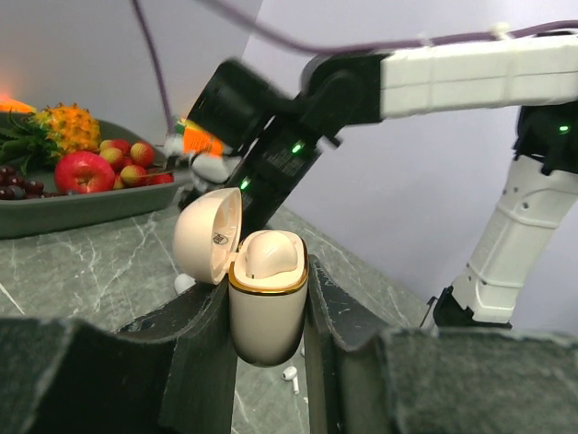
What's the depth of pixel (x=453, y=97) in this frame?
approximately 30.9 cm
Calculate the distance from pixel (x=343, y=329) to pixel (x=261, y=388).
approximately 36.1 cm
From this vantage point, how far off is pixel (x=261, y=388)?
approximately 39.4 cm
Do you think pixel (x=119, y=31) or pixel (x=343, y=329) is closer to the camera?
pixel (x=343, y=329)
Distance from pixel (x=407, y=295) to pixel (x=233, y=369)?
approximately 68.8 cm
How much distance separates the camera from pixel (x=407, y=295)?
approximately 74.3 cm
For this image, is pixel (x=99, y=252) less than 90 cm away from the camera?
yes
what depth is pixel (x=233, y=369) at
approximately 11.8 cm
